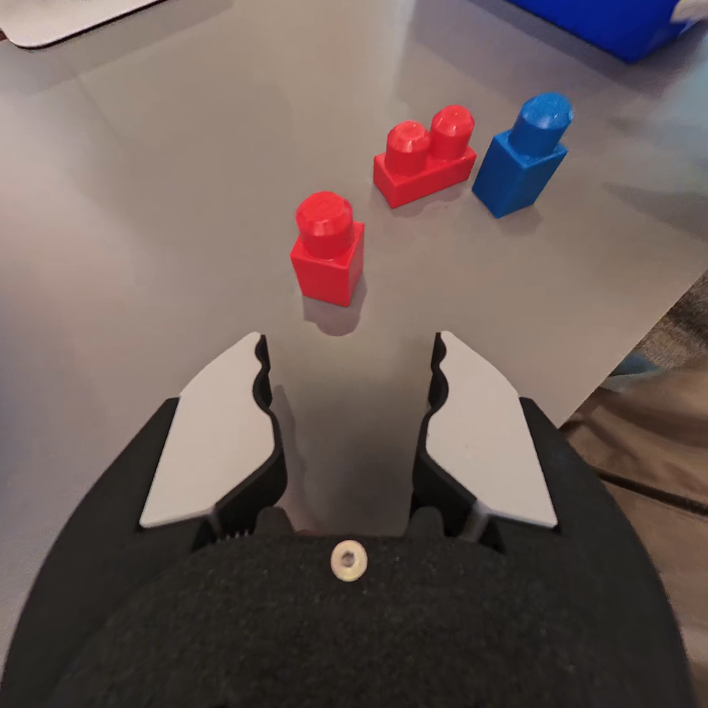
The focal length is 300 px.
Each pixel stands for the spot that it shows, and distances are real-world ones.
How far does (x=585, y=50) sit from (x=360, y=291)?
321 mm

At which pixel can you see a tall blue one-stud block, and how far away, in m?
[521,161], 0.169 m

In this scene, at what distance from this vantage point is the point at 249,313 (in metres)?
0.183

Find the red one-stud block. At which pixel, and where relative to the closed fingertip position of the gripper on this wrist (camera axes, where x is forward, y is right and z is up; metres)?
(327, 256), offset (0.004, -0.012, 0.039)

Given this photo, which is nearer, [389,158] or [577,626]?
[577,626]

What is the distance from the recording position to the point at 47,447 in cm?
15.7

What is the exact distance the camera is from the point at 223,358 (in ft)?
0.345

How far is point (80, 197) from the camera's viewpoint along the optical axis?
0.219 meters

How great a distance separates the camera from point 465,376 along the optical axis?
97 mm

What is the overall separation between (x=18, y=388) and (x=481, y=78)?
0.407m

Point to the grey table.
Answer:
[153,191]

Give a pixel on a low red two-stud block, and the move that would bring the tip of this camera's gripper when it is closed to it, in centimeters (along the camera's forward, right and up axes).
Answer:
[425, 165], offset (5.1, 4.8, 11.4)

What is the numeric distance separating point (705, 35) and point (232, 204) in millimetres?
448

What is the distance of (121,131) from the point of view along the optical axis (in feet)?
0.801

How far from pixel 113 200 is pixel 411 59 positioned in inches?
11.02

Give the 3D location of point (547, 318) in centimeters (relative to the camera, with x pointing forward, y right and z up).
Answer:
(17.7, 11.6, 2.1)

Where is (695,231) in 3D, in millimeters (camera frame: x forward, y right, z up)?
(196, 226, 81)

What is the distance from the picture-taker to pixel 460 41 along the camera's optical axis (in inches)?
10.88

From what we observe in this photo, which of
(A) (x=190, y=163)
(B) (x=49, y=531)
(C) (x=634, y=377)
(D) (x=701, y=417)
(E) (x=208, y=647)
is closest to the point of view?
(E) (x=208, y=647)

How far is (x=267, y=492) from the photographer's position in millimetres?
71

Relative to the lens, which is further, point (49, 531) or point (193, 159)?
point (193, 159)
